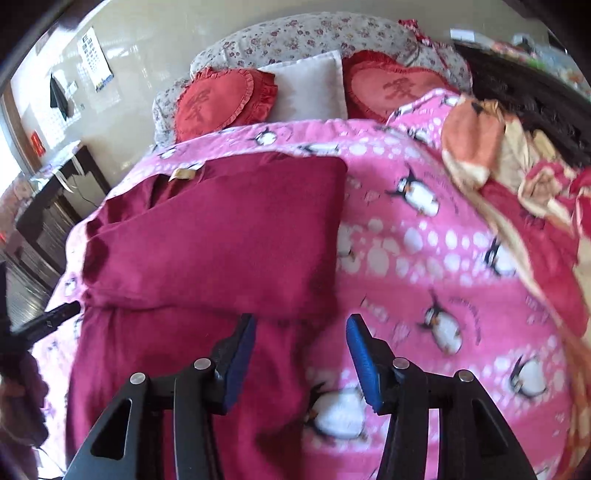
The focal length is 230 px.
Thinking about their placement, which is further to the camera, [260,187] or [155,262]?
[155,262]

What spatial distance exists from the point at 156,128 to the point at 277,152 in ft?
2.994

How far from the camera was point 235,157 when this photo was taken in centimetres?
25.7

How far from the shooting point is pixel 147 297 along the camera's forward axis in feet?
0.668

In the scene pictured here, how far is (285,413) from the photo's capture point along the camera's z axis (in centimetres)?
13.1

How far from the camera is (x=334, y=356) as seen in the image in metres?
0.151

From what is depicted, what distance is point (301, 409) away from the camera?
130 millimetres

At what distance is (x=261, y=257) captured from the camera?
166 mm

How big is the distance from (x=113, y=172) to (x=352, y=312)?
1.891 meters

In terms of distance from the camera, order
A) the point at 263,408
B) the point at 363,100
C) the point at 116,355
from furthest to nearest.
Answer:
the point at 363,100, the point at 116,355, the point at 263,408

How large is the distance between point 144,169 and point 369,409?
471 millimetres

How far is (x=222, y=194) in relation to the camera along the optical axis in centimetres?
19.7

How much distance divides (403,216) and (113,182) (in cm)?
195.8

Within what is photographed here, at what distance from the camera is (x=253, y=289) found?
0.160m

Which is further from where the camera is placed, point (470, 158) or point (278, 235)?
point (470, 158)

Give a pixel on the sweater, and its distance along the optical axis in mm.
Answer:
(221, 236), 186 mm

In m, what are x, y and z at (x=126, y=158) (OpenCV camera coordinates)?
(-1.186, -0.723, 1.132)

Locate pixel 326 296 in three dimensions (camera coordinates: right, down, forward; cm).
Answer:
(2.0, 2.3, 15.4)

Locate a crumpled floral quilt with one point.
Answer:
[517,177]
